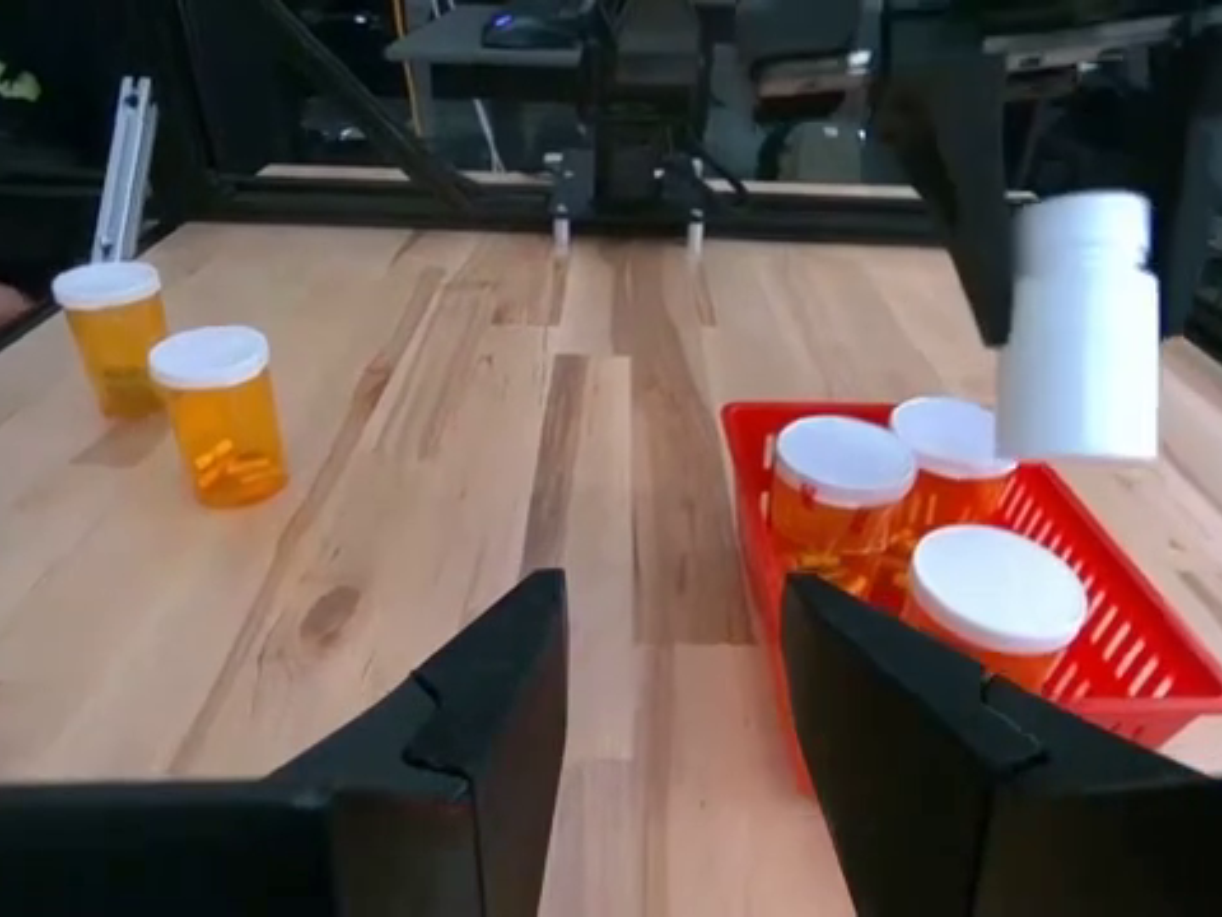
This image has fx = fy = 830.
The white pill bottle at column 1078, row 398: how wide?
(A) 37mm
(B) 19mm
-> (A)
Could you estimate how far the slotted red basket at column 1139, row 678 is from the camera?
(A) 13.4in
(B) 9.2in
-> (B)
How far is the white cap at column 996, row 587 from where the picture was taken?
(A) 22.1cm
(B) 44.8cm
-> (A)
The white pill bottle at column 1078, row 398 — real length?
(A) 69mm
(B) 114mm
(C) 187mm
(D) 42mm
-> (A)
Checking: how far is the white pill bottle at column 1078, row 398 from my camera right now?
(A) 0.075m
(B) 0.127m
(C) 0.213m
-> (C)
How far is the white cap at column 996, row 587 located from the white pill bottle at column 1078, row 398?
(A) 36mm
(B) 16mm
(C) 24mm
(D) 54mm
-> (D)
